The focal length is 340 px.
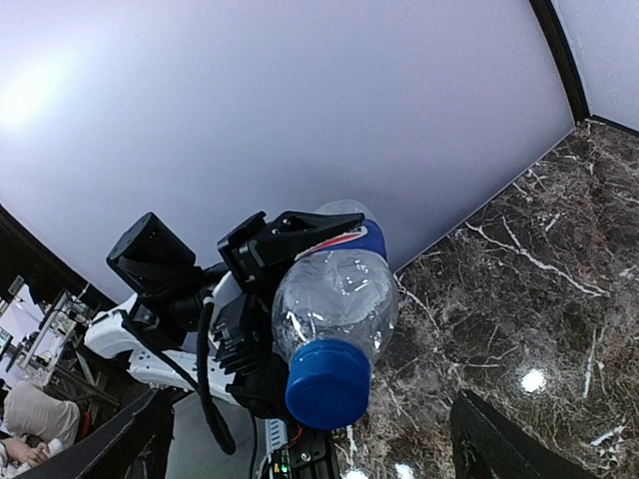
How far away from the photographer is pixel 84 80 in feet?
1.332

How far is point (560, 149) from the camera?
0.498 meters

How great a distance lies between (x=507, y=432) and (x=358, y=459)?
416mm

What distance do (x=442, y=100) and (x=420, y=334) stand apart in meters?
0.377

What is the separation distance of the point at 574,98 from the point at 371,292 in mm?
686

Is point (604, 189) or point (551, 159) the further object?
point (551, 159)

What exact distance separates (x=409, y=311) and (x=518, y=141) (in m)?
0.392

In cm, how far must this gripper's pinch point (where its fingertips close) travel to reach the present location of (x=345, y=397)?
2.1

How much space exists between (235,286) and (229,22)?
381mm

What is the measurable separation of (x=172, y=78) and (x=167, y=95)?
0.088 feet

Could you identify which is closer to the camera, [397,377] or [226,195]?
[397,377]

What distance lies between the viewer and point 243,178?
0.529 m

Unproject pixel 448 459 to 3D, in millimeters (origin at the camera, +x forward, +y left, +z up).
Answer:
(323, -163, -258)

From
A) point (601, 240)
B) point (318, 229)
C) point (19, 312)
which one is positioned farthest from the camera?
point (19, 312)

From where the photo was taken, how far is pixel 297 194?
0.556 m

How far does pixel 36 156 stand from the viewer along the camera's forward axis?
0.445m

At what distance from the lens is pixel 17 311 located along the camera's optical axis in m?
2.454

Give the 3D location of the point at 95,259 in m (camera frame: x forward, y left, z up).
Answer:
(0.561, 0.407, -0.037)

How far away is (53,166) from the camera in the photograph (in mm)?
461

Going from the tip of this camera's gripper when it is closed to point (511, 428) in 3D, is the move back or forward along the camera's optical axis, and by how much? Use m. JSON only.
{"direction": "back", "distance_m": 0.028}

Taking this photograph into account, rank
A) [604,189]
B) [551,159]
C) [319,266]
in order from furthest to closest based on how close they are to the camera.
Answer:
[551,159], [604,189], [319,266]

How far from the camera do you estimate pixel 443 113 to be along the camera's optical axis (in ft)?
1.693

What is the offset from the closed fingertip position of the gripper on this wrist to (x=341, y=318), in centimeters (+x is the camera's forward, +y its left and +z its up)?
(4.3, -1.3, 2.0)

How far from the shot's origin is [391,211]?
596 mm

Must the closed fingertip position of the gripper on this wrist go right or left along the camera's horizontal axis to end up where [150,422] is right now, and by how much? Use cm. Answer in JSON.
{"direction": "left", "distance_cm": 4.5}

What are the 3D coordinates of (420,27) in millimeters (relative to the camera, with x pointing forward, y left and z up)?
(441, -171, 330)
